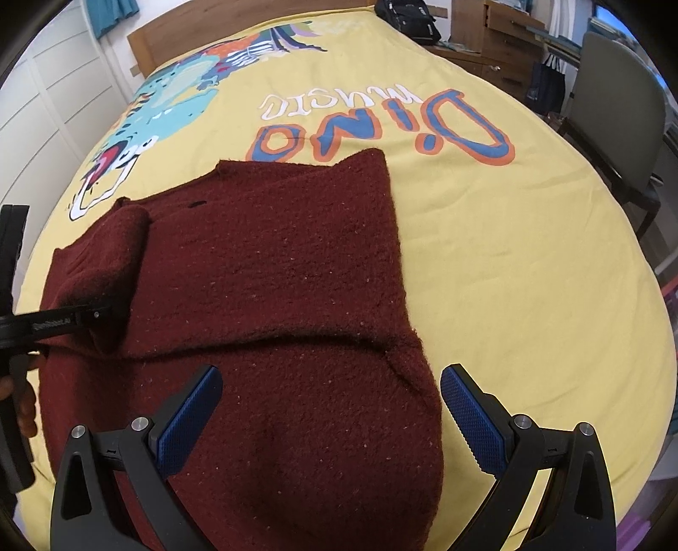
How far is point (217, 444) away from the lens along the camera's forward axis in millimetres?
144

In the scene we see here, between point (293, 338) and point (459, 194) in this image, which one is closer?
point (293, 338)

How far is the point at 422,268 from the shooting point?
0.193m

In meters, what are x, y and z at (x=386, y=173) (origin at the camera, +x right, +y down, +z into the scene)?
(0.046, -0.102, 0.209)

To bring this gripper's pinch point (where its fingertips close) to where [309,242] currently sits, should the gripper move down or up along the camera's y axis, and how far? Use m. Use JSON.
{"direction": "up", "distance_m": 0.072}

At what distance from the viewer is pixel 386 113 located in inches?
11.96

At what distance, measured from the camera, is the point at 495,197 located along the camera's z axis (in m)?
0.215

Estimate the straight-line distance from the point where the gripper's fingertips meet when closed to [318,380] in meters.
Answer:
0.038

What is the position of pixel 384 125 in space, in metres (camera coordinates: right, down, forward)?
(0.065, -0.210, 0.284)

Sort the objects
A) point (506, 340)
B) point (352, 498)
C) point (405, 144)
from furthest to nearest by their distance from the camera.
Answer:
point (405, 144) → point (506, 340) → point (352, 498)

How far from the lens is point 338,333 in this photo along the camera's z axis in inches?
6.35

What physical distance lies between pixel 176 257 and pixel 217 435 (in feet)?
0.537

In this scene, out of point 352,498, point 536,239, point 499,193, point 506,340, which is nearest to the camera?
point 352,498

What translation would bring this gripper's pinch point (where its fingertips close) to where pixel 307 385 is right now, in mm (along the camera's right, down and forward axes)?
(-18, 24, 29)

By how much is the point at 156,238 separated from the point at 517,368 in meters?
0.353

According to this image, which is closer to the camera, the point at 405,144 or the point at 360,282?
the point at 360,282

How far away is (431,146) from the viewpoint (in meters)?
0.248

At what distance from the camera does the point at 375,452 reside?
0.132 metres

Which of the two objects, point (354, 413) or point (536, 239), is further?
point (536, 239)

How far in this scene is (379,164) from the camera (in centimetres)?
21.0

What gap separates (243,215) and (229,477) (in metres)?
0.213

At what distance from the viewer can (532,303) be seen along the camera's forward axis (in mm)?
167

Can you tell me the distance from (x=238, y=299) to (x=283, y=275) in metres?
0.039

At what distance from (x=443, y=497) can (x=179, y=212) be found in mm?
348

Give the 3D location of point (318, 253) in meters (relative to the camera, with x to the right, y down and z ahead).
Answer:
(-0.011, -0.027, 0.190)

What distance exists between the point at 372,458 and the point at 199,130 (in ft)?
1.732

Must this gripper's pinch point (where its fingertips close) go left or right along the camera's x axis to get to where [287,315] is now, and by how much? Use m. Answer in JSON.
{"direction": "left", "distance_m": 0.032}
